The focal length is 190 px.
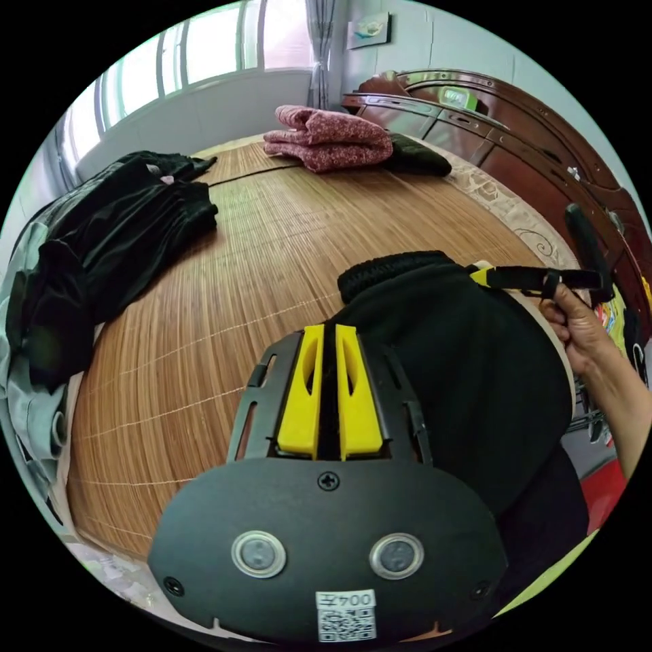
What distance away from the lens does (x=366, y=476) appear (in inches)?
1.84

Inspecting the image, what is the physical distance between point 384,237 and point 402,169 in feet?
1.464

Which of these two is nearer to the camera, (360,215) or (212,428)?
(212,428)

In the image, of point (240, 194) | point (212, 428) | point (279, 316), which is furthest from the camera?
point (240, 194)

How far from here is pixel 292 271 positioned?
9.71 inches

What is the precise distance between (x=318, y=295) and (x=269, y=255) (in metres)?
0.107

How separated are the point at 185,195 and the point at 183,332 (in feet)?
1.084

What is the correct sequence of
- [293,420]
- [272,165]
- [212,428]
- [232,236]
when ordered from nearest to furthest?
[293,420], [212,428], [232,236], [272,165]

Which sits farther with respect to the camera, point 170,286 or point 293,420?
point 170,286

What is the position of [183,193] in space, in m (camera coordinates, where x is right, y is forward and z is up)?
(-0.313, 0.275, 0.299)

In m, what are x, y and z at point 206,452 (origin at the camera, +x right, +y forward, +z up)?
(-0.116, 0.139, -0.115)

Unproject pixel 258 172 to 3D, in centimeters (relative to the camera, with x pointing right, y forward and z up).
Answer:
(-21.0, 43.0, 47.4)

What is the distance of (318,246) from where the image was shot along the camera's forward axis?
0.893ft

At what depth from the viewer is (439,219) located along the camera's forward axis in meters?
0.349

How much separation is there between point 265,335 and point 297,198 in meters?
0.320

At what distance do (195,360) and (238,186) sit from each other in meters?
0.469

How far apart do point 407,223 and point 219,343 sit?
1.236 feet

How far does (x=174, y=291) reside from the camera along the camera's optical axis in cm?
22.9

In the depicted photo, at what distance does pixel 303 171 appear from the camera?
0.428 metres

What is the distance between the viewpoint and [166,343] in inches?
7.52

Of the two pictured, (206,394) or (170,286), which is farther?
(170,286)

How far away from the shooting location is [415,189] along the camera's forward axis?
422 millimetres

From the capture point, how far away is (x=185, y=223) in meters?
0.246
